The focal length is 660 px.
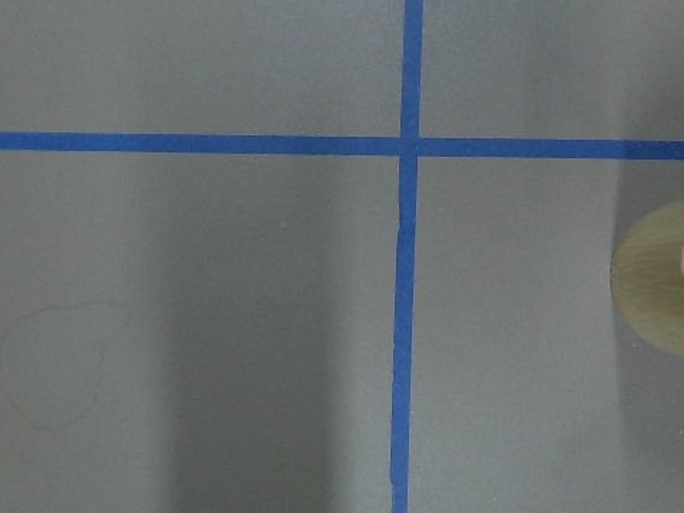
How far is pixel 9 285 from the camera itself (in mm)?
379

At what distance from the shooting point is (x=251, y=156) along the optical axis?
36.4 cm

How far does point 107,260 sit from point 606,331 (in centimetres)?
27.3

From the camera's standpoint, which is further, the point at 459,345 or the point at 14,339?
the point at 14,339

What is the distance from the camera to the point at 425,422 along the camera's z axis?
0.35 metres

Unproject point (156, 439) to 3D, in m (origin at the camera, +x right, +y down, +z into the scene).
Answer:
(-0.102, 0.101, 0.368)

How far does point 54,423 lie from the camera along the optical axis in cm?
37.5

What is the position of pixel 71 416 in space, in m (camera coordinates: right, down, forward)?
(-0.150, 0.089, 0.374)

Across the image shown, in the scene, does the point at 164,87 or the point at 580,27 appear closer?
the point at 580,27

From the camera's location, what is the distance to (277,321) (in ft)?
1.19

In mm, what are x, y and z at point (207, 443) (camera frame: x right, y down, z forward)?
(-74, 103, 365)

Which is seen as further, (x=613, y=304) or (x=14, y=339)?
(x=14, y=339)

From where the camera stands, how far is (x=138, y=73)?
1.219ft

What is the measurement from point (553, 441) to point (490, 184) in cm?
14.1

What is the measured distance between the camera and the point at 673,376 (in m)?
0.34

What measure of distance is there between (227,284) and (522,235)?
162mm

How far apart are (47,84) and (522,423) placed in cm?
31.9

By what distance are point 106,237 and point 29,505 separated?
15.7 cm

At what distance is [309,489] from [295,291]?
10.8 centimetres

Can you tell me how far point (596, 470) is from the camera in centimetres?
34.0

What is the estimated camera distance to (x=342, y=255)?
14.07 inches
